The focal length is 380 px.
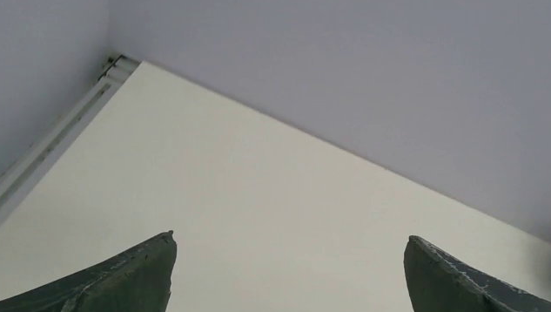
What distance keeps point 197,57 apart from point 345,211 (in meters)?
0.358

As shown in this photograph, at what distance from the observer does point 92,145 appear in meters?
0.533

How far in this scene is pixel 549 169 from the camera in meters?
0.646

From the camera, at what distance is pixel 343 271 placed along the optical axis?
1.763 feet

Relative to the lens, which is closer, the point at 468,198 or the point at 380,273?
the point at 380,273

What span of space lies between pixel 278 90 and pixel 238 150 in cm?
13.0

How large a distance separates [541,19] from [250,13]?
1.356 feet

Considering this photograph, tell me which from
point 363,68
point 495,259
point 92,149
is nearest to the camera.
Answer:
point 92,149

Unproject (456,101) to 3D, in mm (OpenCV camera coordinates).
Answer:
(300, -91, 599)

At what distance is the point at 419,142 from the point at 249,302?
420mm

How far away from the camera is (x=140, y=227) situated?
1.569 ft

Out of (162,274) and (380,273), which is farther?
(380,273)

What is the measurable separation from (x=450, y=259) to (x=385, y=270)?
1.627ft

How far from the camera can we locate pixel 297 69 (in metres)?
0.625

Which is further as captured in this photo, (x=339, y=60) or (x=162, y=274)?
(x=339, y=60)

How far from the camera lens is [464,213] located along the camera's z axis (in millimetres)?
729

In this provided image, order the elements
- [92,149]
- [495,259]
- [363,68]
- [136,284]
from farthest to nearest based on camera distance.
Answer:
[495,259]
[363,68]
[92,149]
[136,284]

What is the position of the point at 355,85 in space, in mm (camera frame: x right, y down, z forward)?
(135, -116, 623)

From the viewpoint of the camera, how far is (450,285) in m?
0.095

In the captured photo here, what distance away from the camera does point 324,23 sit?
566 mm

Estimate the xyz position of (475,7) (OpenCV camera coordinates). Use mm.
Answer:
(276, -204, 501)

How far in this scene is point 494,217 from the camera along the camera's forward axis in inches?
29.76

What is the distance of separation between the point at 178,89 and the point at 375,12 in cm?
34.5
